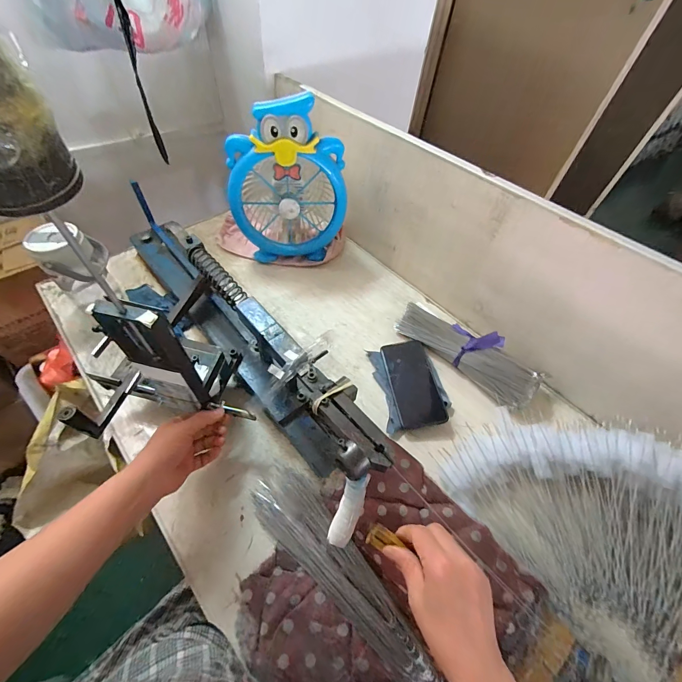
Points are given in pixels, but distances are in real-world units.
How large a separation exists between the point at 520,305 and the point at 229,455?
525 mm

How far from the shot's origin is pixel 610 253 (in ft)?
1.406

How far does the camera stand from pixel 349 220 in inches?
30.32

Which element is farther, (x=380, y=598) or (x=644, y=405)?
(x=644, y=405)

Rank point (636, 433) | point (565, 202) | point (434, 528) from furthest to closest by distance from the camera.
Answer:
point (565, 202), point (636, 433), point (434, 528)

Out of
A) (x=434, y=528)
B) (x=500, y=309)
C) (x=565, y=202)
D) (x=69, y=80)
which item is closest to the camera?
(x=434, y=528)

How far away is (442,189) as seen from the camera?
563 millimetres

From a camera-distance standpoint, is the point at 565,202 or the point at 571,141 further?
the point at 565,202

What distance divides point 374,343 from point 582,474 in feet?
1.220

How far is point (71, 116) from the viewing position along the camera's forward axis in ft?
2.553

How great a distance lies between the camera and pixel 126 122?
0.904 metres

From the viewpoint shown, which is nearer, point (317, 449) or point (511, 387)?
point (317, 449)

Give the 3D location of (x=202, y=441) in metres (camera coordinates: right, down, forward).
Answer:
(-0.191, 0.139, 0.460)

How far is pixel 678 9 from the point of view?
147.6 centimetres

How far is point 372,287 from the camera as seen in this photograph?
0.732 meters

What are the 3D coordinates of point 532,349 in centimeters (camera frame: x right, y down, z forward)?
(33.0, 1.4, 57.5)

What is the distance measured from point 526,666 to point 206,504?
0.409 metres

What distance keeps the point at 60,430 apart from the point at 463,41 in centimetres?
159.9

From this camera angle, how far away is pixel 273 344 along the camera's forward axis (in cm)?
43.0

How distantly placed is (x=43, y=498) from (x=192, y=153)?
39.13 inches

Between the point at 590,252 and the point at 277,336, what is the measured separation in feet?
1.412

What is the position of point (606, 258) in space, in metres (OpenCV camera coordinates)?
(0.346, -0.107, 0.433)

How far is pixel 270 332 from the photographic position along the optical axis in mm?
439
